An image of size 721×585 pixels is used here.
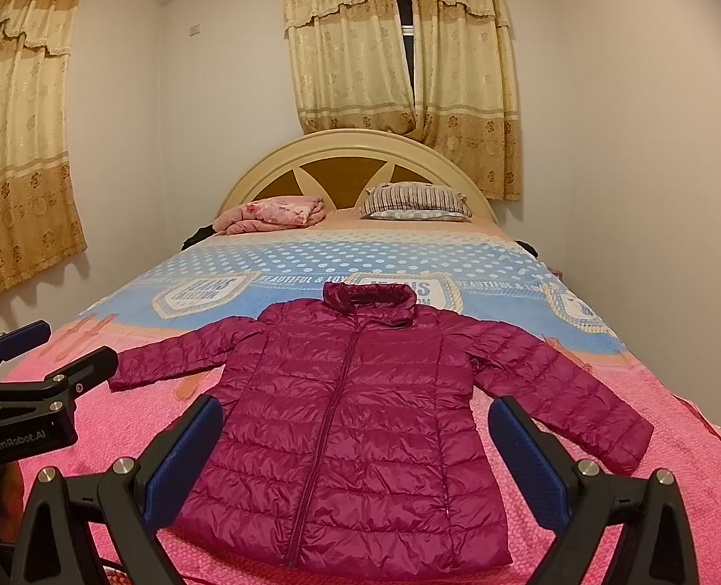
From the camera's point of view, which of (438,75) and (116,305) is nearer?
(116,305)

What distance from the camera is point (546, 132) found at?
1.678m

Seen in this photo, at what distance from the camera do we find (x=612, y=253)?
1.348m

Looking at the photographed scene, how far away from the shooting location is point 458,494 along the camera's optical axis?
29.2 cm

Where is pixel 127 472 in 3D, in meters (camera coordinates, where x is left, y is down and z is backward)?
(0.065, 0.050, -0.061)

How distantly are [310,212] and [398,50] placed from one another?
48.14 inches

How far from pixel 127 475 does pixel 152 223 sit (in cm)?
259.1

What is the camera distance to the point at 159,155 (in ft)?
6.615

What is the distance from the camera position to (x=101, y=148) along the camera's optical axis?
1.411 metres

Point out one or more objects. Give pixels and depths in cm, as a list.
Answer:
- magenta quilted puffer jacket (351, 425): 39.4 cm

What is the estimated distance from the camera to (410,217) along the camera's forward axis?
168.1 cm

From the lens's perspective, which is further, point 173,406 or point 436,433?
point 173,406

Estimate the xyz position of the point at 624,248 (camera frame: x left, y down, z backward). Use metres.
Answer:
(-1.369, -0.244, -1.225)

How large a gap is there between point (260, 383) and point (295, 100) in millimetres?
1997

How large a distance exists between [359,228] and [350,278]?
2.217ft

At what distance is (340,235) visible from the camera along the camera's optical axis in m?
1.424

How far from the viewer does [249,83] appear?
181.6 centimetres

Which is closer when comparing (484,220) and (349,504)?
(349,504)
